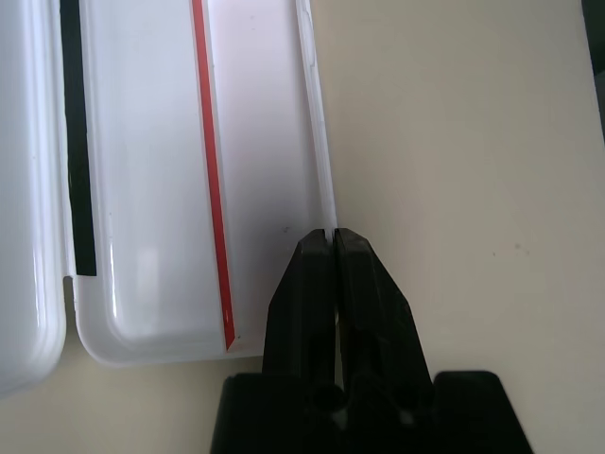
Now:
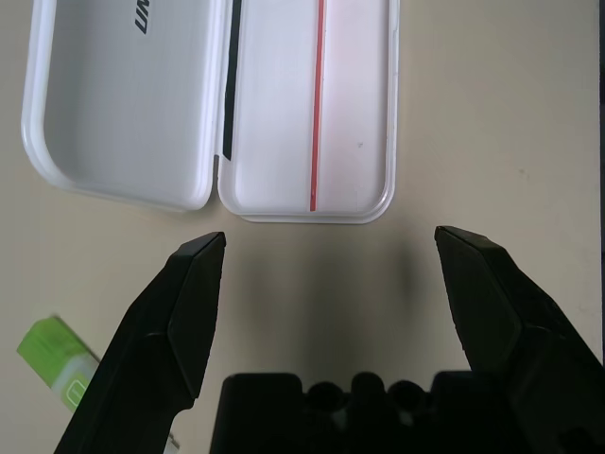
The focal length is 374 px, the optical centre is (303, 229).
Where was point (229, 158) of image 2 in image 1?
[93, 274]
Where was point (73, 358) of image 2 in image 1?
out of view
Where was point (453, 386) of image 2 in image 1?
on the gripper
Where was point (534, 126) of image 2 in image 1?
[532, 178]
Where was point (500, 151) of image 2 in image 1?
[492, 219]
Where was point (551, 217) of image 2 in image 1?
[577, 309]
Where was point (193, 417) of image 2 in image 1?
out of view
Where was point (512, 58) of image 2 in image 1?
[487, 81]
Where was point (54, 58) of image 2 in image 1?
out of view
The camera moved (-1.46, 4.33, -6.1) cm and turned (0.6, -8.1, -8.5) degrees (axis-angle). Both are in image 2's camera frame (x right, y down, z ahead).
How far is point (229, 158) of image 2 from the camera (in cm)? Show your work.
Same point in image 1: (93, 274)
Lens distortion: small
Without the rotation = (93, 274) rotated by (-0.6, 8.1, 8.5) degrees = (153, 249)
Disparity in y = 249 - 158 = 91 px
Pixels from centre = 249 - 229 = 20 px
Depth = (focal length · move down - pixels from centre · move ahead) / disparity = (374 · 4.33 - 20 · (-6.1)) / 91 = (1619.42 - (-122)) / 91 = 1741.42 / 91 = 19.1 cm
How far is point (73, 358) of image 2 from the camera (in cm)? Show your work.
Same point in image 1: out of view, so can't triangulate
Depth by eye ≈ 20.2 cm
